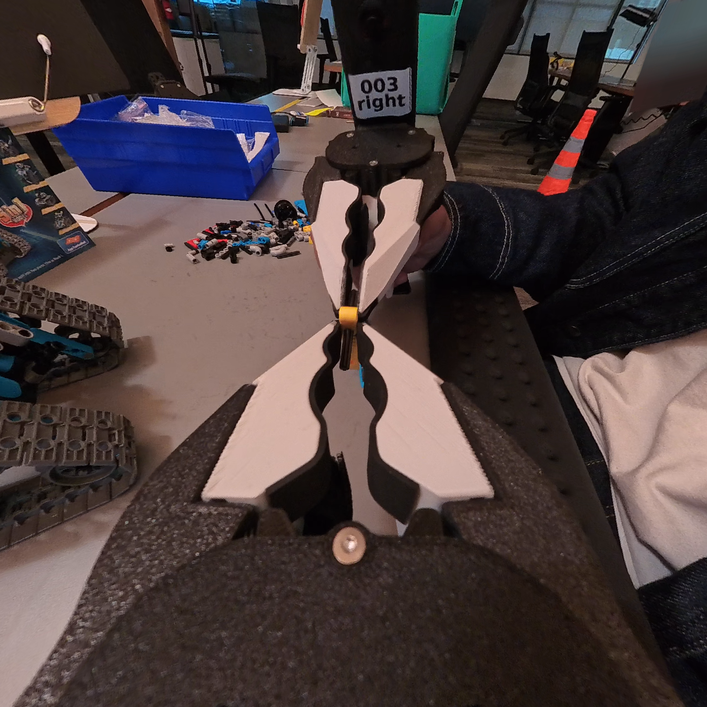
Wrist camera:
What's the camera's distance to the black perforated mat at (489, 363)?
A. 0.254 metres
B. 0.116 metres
A.
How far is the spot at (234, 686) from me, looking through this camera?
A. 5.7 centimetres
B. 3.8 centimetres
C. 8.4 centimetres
B.
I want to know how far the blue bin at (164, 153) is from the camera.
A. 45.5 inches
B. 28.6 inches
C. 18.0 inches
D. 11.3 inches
C.
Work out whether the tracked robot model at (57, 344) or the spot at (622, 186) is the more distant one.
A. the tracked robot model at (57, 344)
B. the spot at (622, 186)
B.
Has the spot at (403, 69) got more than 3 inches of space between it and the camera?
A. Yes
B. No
A.
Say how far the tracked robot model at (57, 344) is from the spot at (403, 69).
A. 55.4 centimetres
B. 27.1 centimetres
B.
